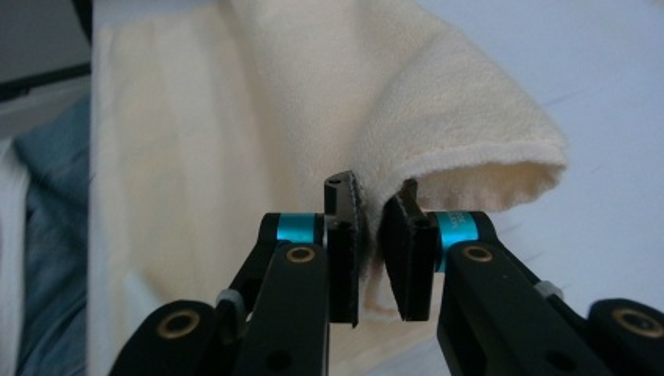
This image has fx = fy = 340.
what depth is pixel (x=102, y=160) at Depth: 23.9 centimeters.
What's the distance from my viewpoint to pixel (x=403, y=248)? The camera is 8.6 centimeters from pixel (x=403, y=248).
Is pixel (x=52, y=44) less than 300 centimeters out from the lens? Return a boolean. true
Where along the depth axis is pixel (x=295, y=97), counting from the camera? Approximately 18.8 centimeters.
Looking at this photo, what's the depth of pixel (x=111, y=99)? The depth is 27.4 centimeters.
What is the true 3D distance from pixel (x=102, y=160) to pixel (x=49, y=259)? It comes to 9.9 centimeters.
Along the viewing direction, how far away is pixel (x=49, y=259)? Estimated at 26.4 centimeters.
